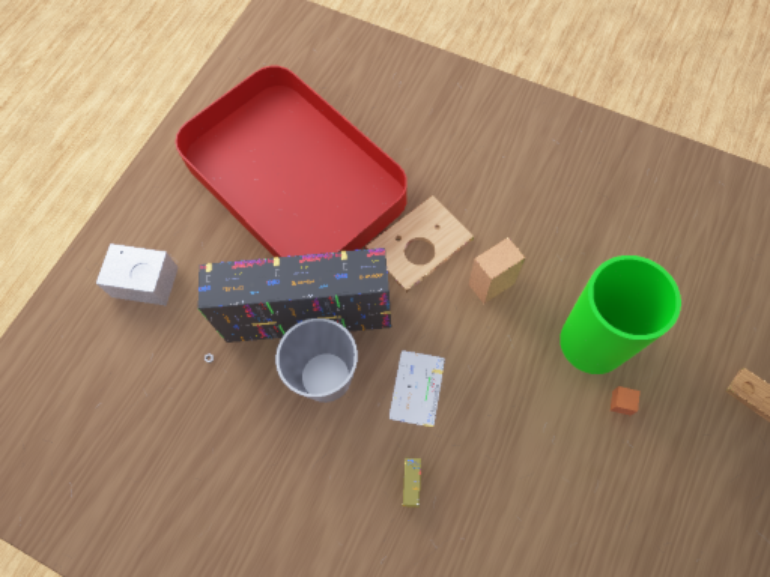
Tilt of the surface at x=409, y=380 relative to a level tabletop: 0°
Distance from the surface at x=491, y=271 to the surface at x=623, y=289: 149 mm
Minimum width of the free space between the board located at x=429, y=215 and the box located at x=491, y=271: 43 mm
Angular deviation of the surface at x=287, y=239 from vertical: 90°
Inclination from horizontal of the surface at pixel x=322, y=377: 0°
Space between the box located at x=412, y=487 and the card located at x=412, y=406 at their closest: 42 mm
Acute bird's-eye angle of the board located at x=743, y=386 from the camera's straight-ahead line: 46°
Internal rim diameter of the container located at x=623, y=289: 83 mm
